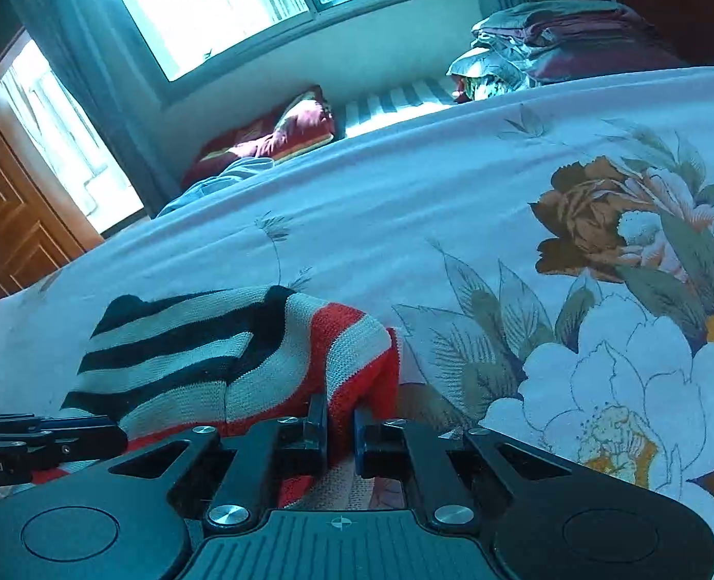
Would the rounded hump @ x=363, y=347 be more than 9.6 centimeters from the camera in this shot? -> yes
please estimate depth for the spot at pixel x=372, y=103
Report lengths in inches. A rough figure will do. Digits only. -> 57
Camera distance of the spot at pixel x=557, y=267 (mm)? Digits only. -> 180
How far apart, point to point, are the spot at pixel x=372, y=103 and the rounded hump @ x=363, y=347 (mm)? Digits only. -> 1534
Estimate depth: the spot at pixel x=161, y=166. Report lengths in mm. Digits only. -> 1711
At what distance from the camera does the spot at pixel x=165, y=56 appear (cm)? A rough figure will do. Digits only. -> 151
